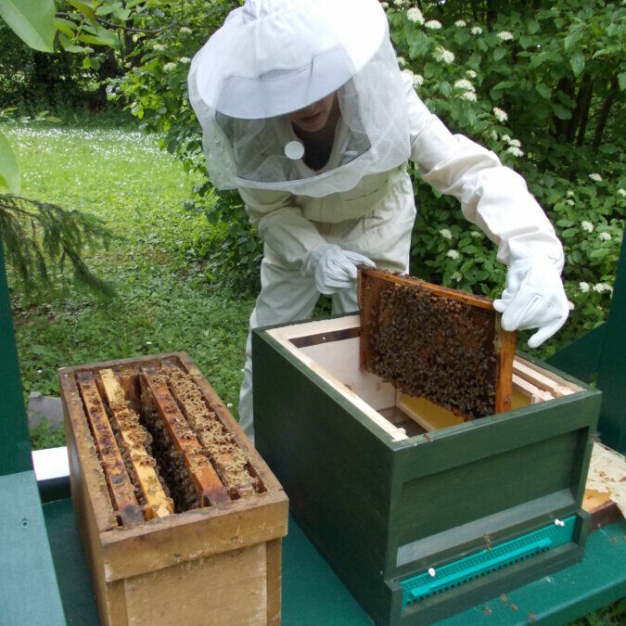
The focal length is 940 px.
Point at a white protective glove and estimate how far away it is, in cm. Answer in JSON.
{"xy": [532, 296], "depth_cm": 175.8}
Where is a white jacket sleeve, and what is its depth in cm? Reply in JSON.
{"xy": [480, 186], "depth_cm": 205.0}
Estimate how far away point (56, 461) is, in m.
1.961
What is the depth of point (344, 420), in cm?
162.5
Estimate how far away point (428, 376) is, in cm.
190.0
